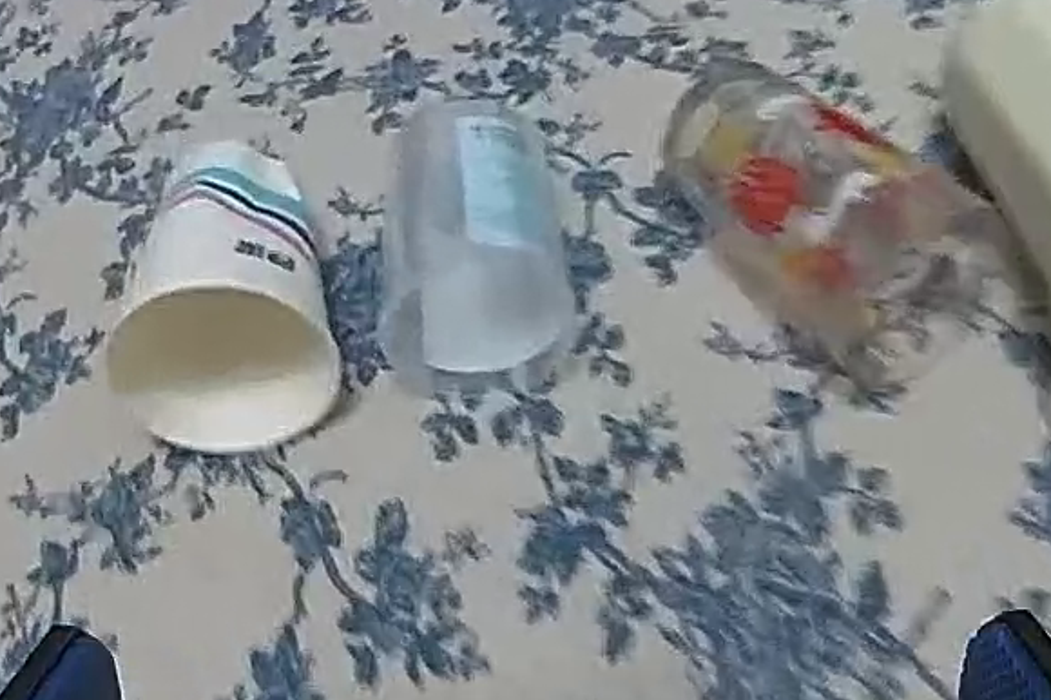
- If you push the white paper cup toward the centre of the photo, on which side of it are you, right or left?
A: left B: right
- A
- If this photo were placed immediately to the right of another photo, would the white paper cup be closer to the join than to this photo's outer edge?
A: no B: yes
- B
